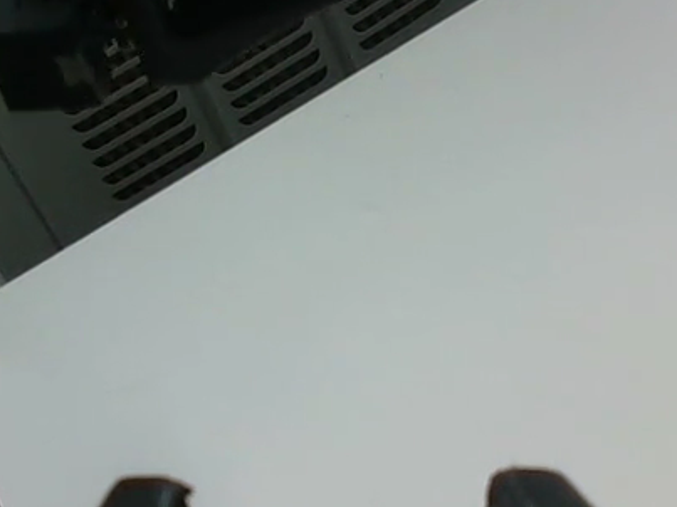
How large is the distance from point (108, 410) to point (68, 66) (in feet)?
1.780

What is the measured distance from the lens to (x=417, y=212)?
836 millimetres

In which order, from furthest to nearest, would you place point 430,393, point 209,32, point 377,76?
point 377,76, point 430,393, point 209,32

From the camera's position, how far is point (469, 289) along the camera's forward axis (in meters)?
0.782

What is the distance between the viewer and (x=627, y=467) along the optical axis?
67.5cm

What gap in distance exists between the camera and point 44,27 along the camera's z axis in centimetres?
27.5

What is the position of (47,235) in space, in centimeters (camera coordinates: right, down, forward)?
(-21.9, -1.3, 114.1)

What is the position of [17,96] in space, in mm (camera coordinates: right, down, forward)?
(-61, -30, 287)

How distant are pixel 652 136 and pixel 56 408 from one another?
35.1cm

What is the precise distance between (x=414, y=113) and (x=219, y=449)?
250mm

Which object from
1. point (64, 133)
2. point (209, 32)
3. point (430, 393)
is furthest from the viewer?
point (64, 133)

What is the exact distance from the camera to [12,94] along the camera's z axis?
0.286 meters

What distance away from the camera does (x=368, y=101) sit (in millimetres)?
920

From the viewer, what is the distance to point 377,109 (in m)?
0.912

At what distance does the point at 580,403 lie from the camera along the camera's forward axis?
2.319 ft

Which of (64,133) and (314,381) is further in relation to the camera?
(64,133)

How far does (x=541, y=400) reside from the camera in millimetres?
716

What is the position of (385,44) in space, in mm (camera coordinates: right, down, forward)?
(37, -163, 1178)

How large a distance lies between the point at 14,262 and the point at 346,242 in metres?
0.397

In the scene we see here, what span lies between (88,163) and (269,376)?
393mm

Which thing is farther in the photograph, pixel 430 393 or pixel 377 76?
pixel 377 76

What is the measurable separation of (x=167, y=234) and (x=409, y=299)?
0.175 m

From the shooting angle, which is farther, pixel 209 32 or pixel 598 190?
pixel 598 190
